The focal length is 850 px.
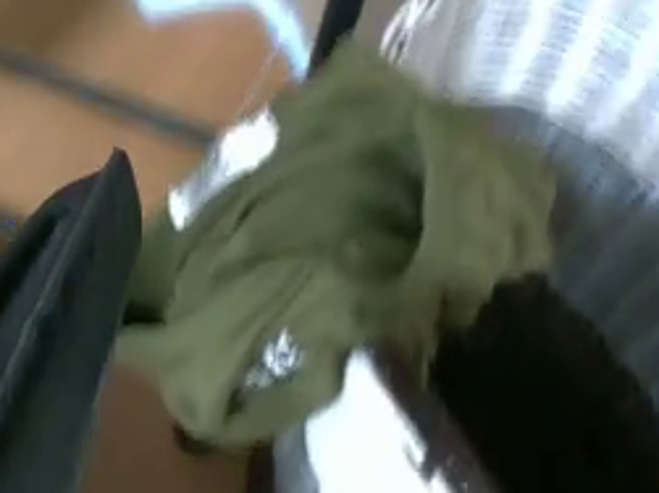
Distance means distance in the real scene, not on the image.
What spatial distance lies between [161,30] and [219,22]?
0.179 feet

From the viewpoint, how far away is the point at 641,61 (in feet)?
1.667

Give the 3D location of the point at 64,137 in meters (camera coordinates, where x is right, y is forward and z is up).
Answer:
(-0.227, 0.757, 0.094)

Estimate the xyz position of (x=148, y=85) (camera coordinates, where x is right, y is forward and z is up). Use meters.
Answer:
(-0.162, 0.788, 0.146)

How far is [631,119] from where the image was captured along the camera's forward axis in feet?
1.765

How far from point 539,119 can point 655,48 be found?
3.93 inches

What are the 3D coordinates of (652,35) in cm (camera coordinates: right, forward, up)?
(19.2, 49.2, 12.5)

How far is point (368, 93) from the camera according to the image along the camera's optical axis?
315 mm

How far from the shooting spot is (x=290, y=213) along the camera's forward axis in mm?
312

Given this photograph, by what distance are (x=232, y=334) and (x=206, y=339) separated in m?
0.013

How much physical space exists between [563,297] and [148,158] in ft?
1.239

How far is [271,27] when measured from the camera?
83.1 centimetres

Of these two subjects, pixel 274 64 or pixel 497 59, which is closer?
pixel 497 59

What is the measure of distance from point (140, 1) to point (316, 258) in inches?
23.04

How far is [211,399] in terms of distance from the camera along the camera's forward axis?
340mm

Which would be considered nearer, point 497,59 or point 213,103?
point 497,59

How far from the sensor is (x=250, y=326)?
31.8 centimetres

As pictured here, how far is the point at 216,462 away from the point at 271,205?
447mm

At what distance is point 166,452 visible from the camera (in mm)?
704

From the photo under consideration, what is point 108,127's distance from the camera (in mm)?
766
